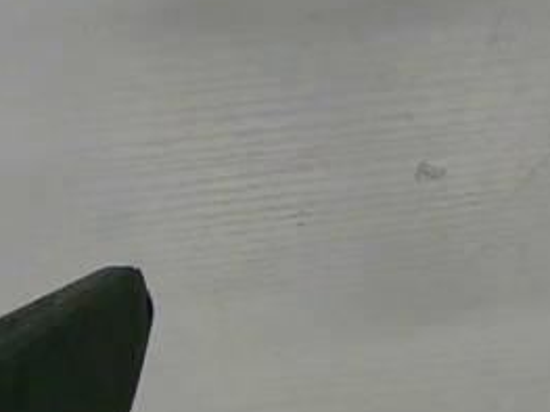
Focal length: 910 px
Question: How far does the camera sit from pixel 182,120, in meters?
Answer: In camera coordinates, pixel 182,120 has a depth of 0.267 m.

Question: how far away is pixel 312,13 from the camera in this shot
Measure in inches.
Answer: The distance between the lens and pixel 312,13 is 10.0 in.

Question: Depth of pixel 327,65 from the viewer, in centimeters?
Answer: In this image, the depth of pixel 327,65 is roughly 25.8 cm.

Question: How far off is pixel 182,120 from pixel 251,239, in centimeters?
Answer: A straight line from pixel 251,239 to pixel 182,120 would be 4.1 cm long.

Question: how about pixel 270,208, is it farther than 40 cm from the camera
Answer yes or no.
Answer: no

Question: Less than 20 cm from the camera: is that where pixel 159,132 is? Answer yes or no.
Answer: no

